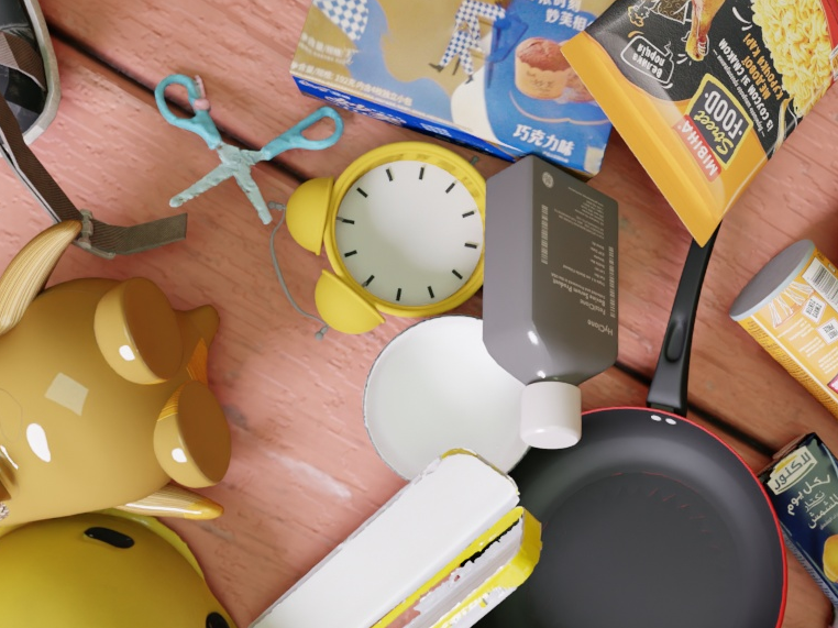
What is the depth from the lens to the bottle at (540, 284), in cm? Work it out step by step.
Edge pixels: (546, 160), (546, 449)
Actual size across the line of sight ≈ 18.0 cm
Size in the image = 449 - 160 = 289 px
Focal length ≈ 1010 px
Depth = focal length * actual size / size in the image = 1010 * 18.0 / 289 = 62.9 cm
